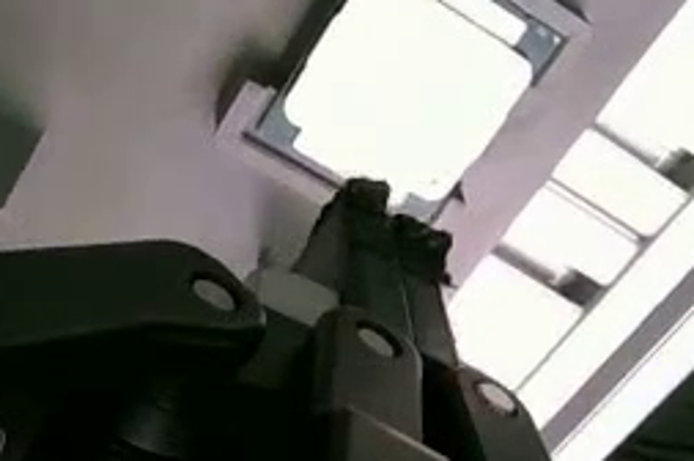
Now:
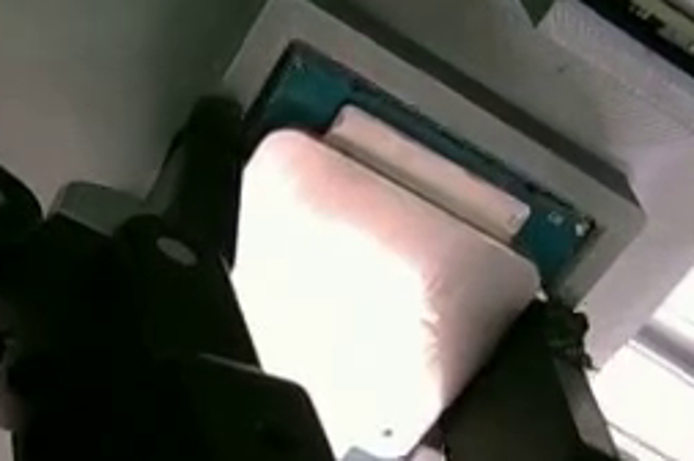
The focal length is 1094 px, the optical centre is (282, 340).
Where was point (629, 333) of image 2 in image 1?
[586, 124]
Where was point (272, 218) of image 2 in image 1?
[367, 24]
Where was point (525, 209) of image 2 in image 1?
[522, 26]
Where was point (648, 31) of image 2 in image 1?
out of view
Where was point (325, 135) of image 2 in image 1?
out of view
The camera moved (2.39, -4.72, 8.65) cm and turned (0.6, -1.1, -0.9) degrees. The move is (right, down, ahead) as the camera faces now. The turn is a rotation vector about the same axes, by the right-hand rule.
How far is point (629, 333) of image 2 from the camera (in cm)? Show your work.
In image 1: (586, 124)
Lens distortion: small
Corrected for the turn = (586, 124) rotated by (-0.6, 1.1, 0.9) degrees = (611, 140)
Parallax in y = 140 − 333 = -193 px
Pixels from centre = 140 − 340 = -200 px
Depth = (focal length × move down − pixels from centre × move ahead) ÷ parallax = (1094 × (-4.72) − (-200) × 8.65) ÷ (-193) = (-5163.68 − (-1730)) ÷ (-193) = -3433.68 ÷ (-193) = 17.8 cm
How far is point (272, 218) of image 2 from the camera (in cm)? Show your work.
In image 1: (367, 24)
Lens distortion: small
Corrected for the turn = (367, 24) rotated by (-0.6, 1.1, 0.9) degrees = (393, 37)
Parallax in y = 37 − 218 = -181 px
Pixels from centre = 37 − 340 = -303 px
Depth = (focal length × move down − pixels from centre × move ahead) ÷ parallax = (1094 × (-4.72) − (-303) × 8.65) ÷ (-181) = (-5163.68 − (-2620.95)) ÷ (-181) = -2542.73 ÷ (-181) = 14.0 cm
